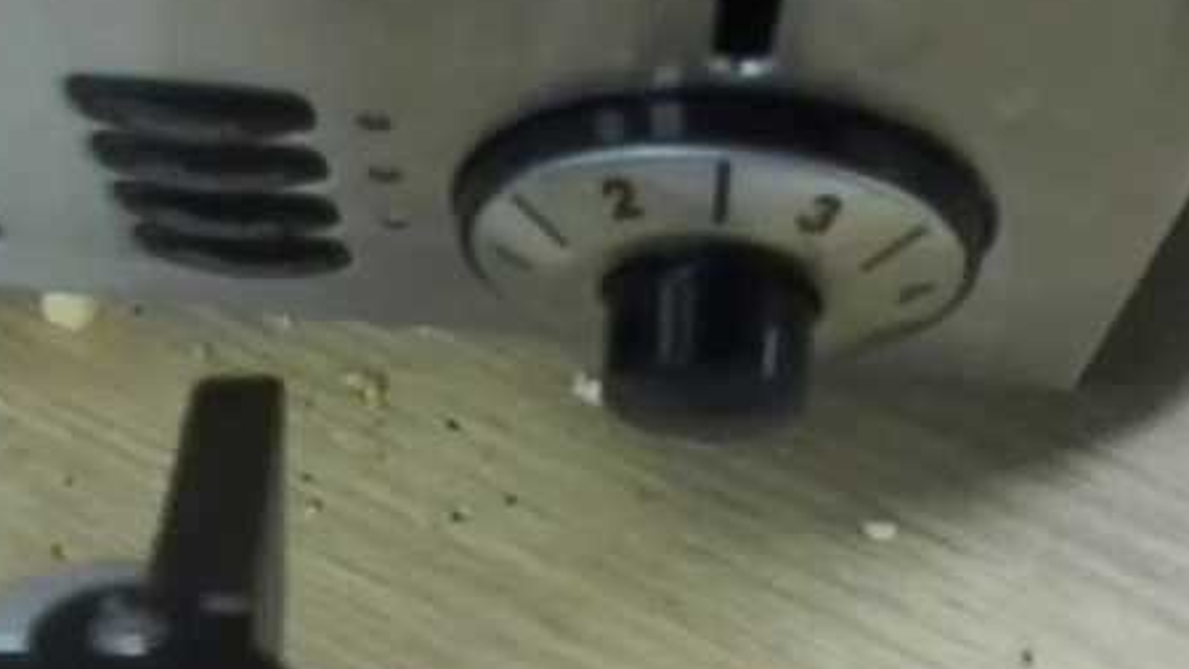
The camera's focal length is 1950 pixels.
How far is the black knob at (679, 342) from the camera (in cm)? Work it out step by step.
Actual size: about 1.9 cm
Edges: (606, 342), (810, 342)
Apparent size = 810 - 606 = 204 px
Distance from the camera = focal length * actual size / apparent size = 1950 * 1.9 / 204 = 18.2 cm
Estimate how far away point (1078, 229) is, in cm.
17.9
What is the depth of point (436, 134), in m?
0.181
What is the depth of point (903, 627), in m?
0.220
